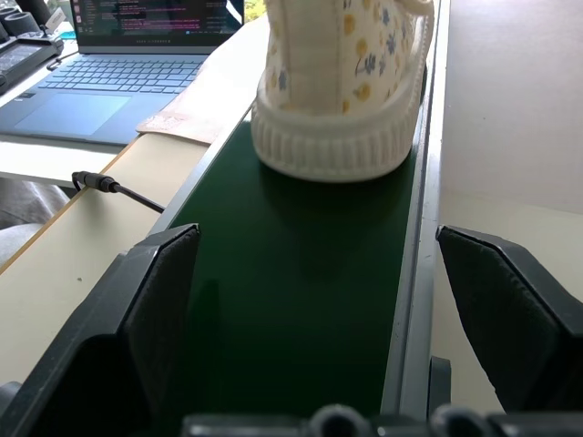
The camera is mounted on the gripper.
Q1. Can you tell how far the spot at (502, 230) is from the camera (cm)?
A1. The camera is 19.3 cm from the spot at (502, 230).

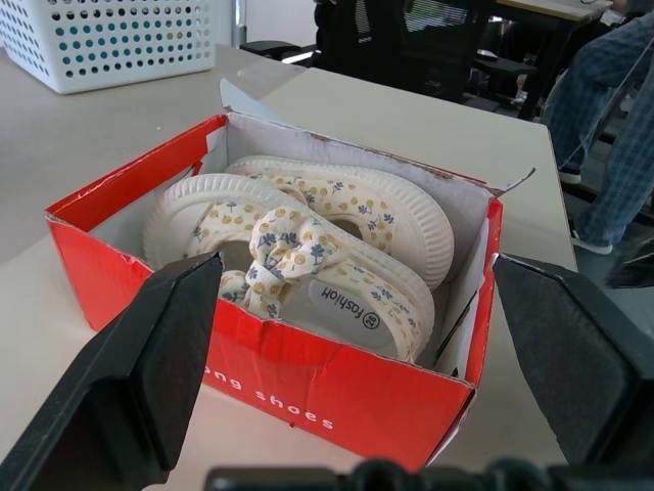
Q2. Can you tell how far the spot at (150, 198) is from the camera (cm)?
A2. The camera is 21.9 cm from the spot at (150, 198).

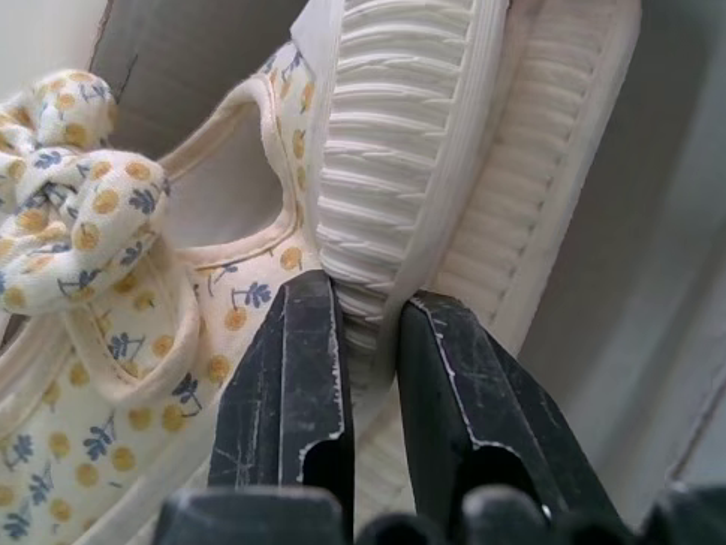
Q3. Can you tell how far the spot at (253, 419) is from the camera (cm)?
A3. The camera is 6.4 cm from the spot at (253, 419).

